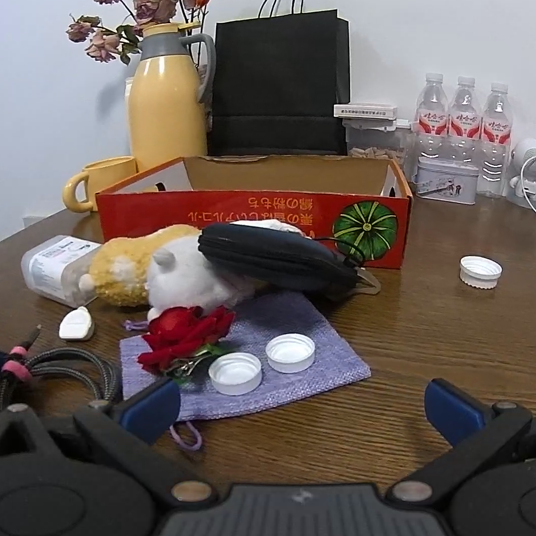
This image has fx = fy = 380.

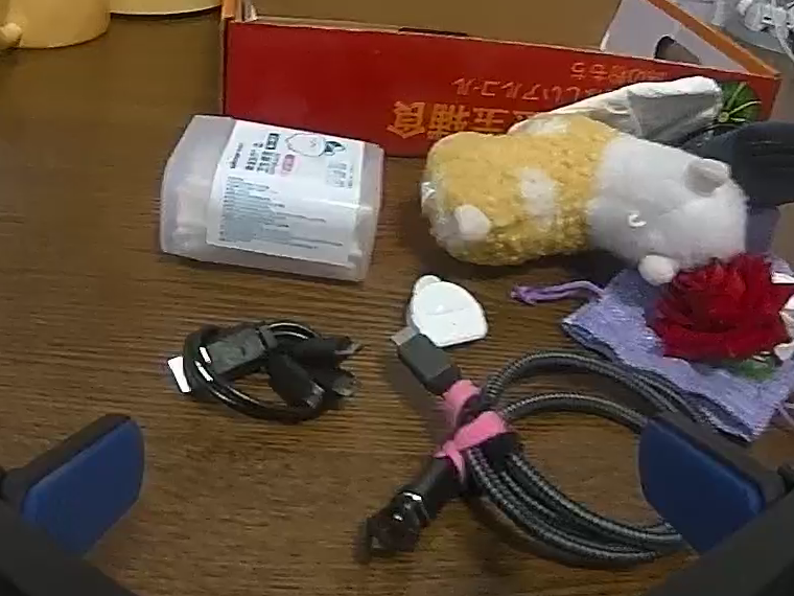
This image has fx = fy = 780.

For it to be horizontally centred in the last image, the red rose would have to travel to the left.
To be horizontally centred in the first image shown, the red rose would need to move right.
